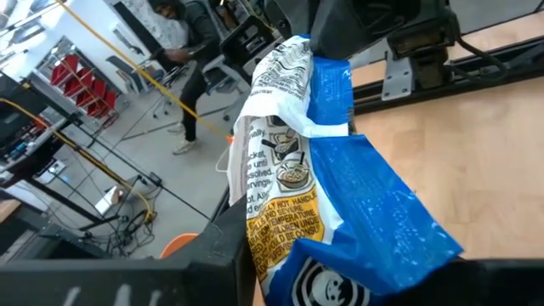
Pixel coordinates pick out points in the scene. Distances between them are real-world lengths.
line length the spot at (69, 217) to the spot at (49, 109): 134cm
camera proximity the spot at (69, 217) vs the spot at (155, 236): the spot at (155, 236)
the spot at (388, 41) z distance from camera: 43cm
